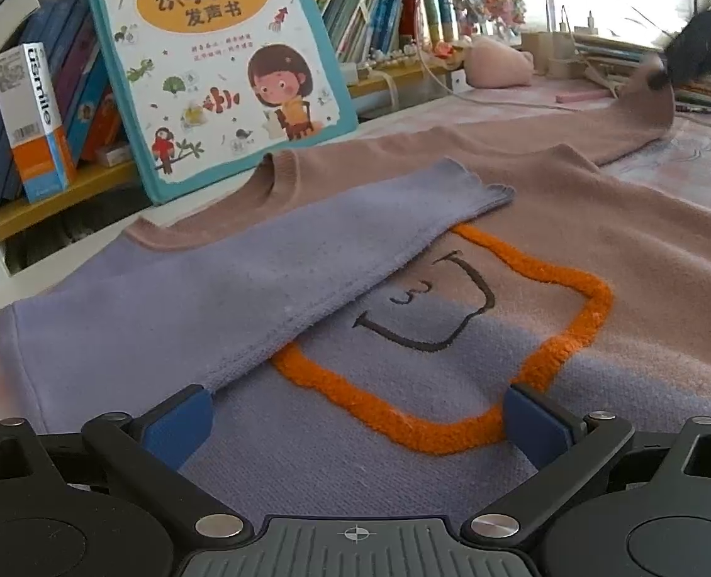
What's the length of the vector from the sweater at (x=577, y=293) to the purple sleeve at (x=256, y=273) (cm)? approximately 15.9 cm
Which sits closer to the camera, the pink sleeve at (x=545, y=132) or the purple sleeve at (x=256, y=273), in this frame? the purple sleeve
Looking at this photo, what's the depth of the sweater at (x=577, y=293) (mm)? approximately 200 mm
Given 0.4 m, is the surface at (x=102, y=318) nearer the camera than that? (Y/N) Y
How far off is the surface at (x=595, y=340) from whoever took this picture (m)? approximately 0.172 m
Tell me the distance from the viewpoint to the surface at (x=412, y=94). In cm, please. approximately 57.6 cm
